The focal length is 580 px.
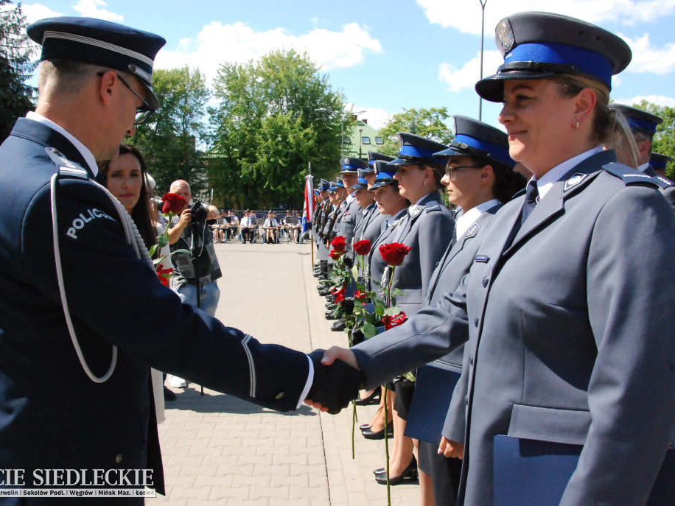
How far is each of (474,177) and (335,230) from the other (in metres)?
7.84

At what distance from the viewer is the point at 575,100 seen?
5.61 feet

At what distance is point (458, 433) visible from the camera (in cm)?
207

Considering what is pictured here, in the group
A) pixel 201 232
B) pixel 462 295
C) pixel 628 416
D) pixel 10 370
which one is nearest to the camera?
pixel 628 416

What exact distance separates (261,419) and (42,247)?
384 centimetres

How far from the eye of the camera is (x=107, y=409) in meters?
1.68

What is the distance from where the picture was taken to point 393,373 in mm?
2195

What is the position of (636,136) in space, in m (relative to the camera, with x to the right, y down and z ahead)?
(1.96, -0.77, 3.84)

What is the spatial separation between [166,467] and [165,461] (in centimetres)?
9

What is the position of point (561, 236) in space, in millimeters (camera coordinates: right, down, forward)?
(588, -43, 1528)

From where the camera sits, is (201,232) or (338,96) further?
(338,96)

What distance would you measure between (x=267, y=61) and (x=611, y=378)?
51116 millimetres

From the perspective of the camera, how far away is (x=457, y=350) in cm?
271

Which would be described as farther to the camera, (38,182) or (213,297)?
(213,297)

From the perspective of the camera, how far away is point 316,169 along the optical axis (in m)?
46.1

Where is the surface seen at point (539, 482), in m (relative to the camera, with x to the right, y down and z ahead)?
(0.52, 0.59, 1.49)

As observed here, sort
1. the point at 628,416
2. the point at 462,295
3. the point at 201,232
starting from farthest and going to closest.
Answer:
the point at 201,232 > the point at 462,295 > the point at 628,416

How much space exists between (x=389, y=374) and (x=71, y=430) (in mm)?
1096

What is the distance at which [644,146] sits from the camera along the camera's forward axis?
393 centimetres

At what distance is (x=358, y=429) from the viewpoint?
4763mm

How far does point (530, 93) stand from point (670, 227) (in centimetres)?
59

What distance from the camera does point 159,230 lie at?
16.4 ft

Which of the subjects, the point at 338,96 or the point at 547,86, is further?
the point at 338,96
